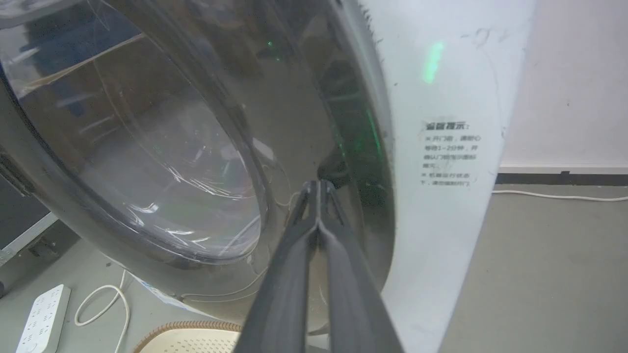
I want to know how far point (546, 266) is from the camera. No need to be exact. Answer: 51cm
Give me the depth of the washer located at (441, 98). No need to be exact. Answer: 13cm
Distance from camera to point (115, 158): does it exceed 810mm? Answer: No
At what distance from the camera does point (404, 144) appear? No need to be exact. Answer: 15cm
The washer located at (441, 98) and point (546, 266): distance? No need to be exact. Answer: 64cm
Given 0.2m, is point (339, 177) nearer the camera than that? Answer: Yes
